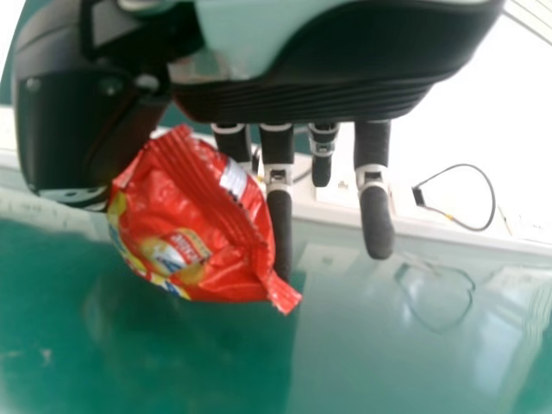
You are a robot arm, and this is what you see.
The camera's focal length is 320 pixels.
How far does the camera sit from point (395, 201)? A rough figure will do.
=> 534 mm.
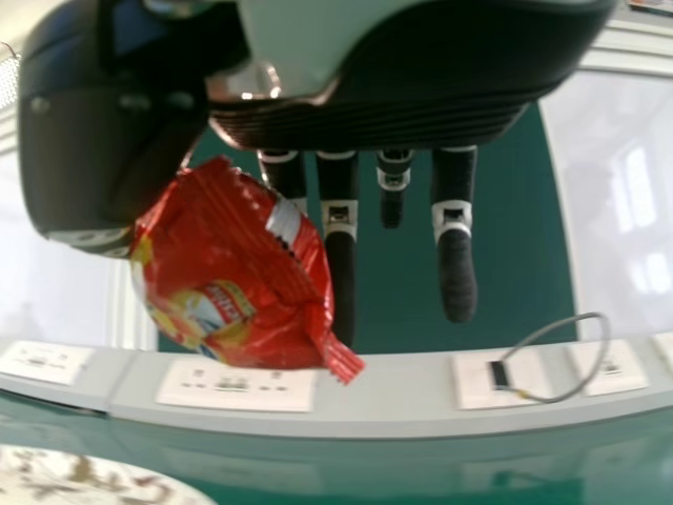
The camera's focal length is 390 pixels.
How far does the camera sit from point (527, 124)? A rough figure will do.
=> 584 mm.
